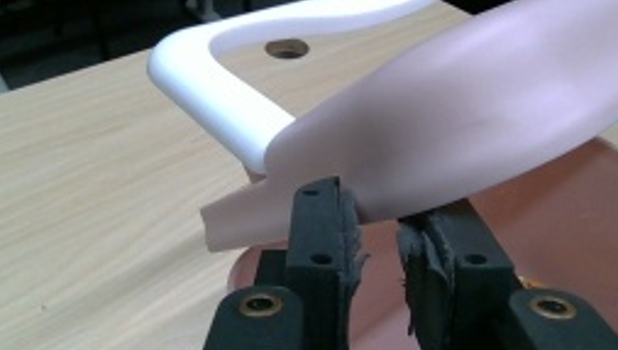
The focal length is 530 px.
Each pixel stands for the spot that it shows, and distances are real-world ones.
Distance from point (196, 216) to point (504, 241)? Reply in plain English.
From point (504, 241) to point (196, 216) it is 22.5 centimetres.
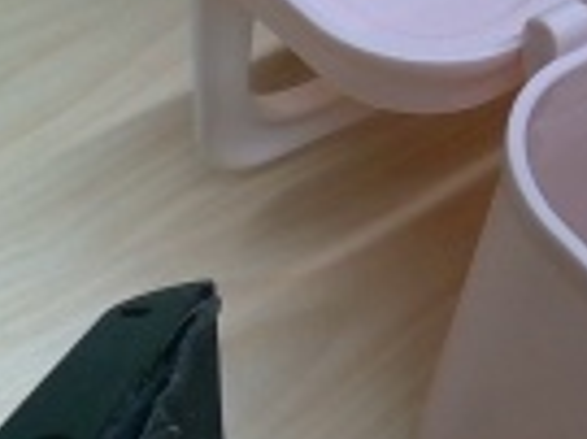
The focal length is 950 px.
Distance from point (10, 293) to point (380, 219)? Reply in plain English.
From point (380, 219) to point (10, 293) it is 10.9 centimetres.
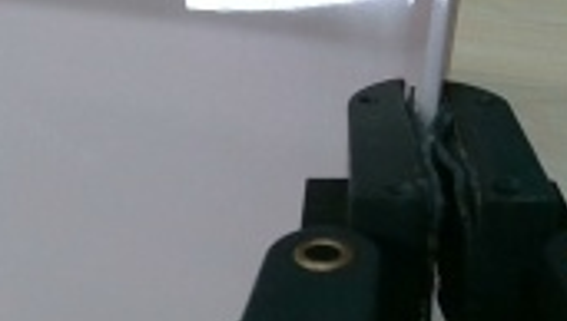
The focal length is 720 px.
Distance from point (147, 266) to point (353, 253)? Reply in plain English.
From point (353, 253) to point (147, 266) it is 10.6 centimetres.
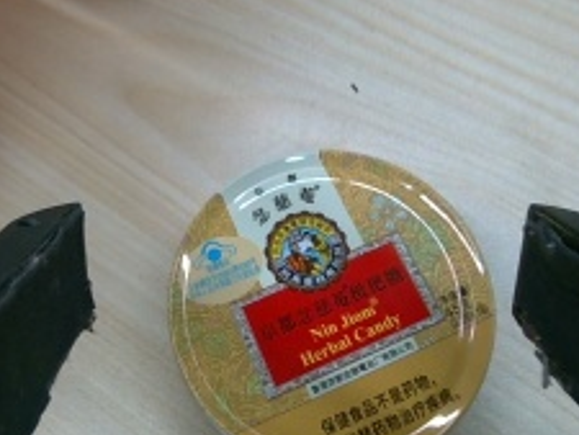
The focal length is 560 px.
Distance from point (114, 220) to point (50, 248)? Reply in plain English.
From point (50, 248) to point (114, 220) it is 7.6 centimetres.
